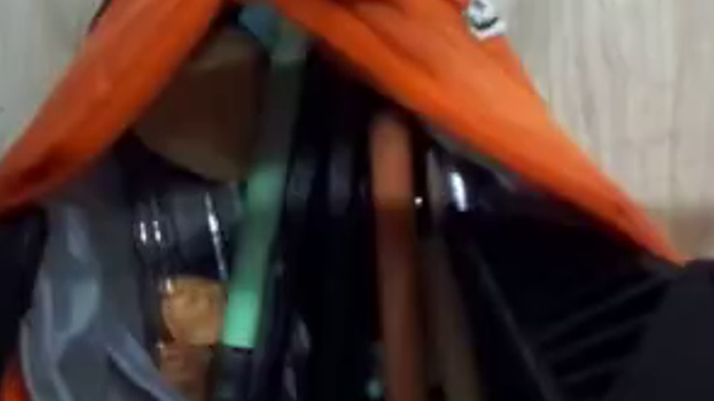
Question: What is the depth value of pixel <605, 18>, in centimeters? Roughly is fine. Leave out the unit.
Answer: 26

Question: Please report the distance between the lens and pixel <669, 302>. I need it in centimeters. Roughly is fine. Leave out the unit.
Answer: 17

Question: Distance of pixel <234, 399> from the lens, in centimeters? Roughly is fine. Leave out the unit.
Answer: 24

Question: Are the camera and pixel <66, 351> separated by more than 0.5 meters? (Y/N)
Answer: N

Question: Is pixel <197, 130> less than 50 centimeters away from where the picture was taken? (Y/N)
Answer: Y

